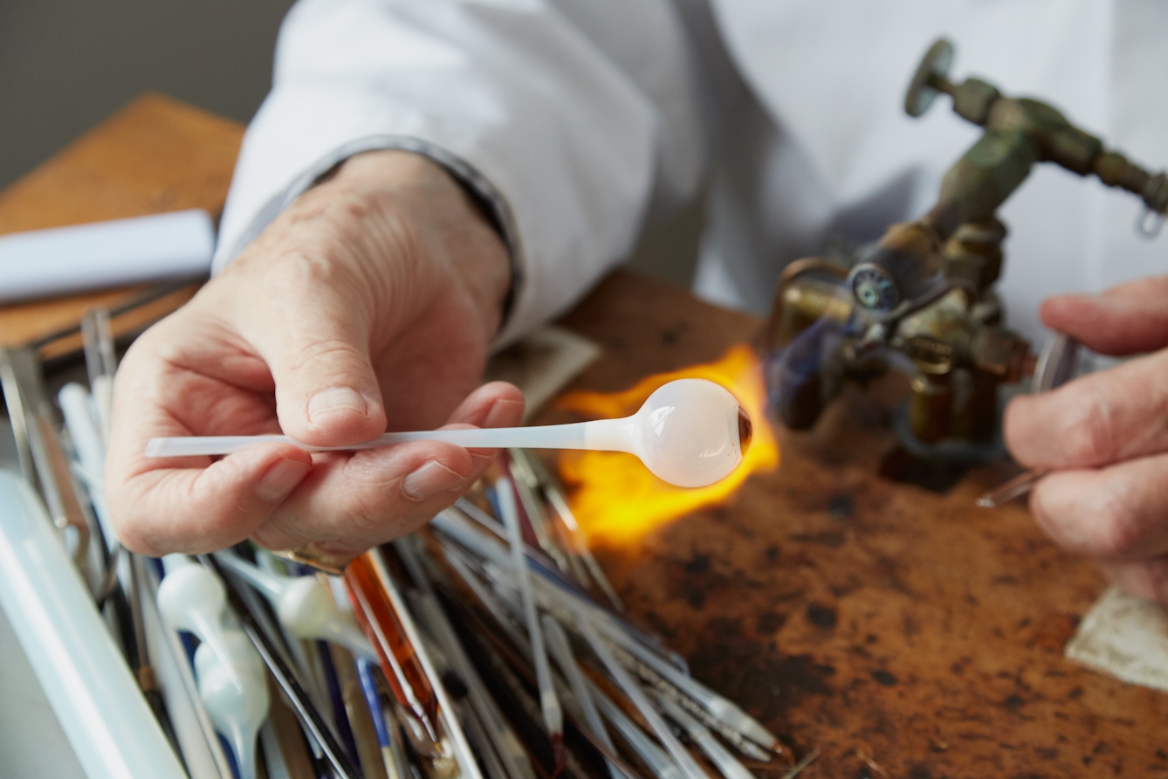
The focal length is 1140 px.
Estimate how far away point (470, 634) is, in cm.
42.9
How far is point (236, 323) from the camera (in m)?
0.41
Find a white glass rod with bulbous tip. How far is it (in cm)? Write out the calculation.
Location: (650, 435)
Edge pixels: (146, 449), (749, 430)
Size in the image = √((749 - 146)² + (449 - 430)²) = 603 px
True size ≈ 17.5 cm
Distance from the camera = focal length · true size / size in the image = 1140 · 17.5 / 603 = 33.1 cm
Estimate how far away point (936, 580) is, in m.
0.47
